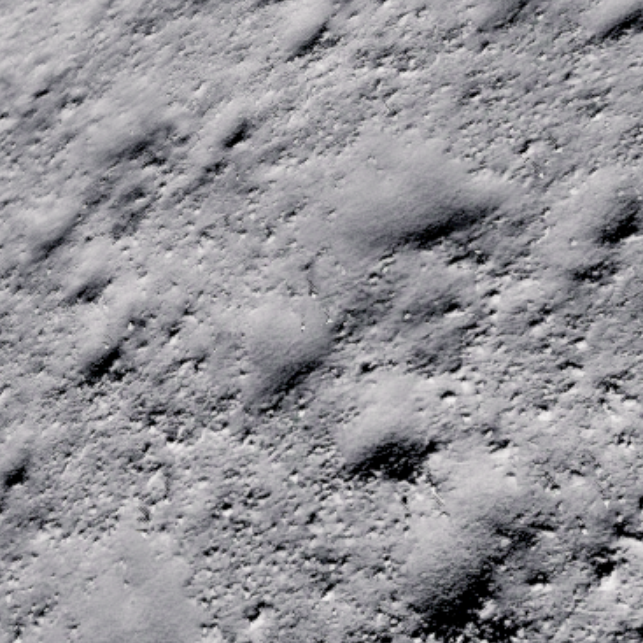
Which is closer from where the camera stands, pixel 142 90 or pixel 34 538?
pixel 34 538

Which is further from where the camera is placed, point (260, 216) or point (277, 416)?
point (260, 216)

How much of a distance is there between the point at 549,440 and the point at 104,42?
823 cm

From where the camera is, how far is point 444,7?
5766 mm

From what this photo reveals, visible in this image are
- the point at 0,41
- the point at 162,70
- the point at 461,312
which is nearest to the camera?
the point at 461,312

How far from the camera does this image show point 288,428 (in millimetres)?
4410

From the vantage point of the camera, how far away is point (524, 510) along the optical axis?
10.8 ft

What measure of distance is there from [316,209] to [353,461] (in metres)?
2.46

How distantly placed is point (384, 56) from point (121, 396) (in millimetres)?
4224

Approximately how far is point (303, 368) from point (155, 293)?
2.10 metres

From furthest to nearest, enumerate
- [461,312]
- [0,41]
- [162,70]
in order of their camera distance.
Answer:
[0,41], [162,70], [461,312]

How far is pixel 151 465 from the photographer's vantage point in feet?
16.1

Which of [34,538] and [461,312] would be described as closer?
[461,312]

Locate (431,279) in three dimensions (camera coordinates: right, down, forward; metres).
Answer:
(0.89, -0.31, 4.40)

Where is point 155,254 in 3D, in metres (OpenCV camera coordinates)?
(-1.70, -0.66, 6.14)

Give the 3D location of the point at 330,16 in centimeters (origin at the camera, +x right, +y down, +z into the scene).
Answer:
(14, -328, 648)

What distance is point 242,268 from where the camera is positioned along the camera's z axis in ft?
17.8

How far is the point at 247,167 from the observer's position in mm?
6100

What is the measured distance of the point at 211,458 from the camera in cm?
464

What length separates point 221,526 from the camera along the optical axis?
430cm

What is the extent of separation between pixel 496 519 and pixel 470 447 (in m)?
0.50

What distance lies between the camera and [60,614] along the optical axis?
15.3 feet

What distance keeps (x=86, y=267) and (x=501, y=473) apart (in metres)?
5.15
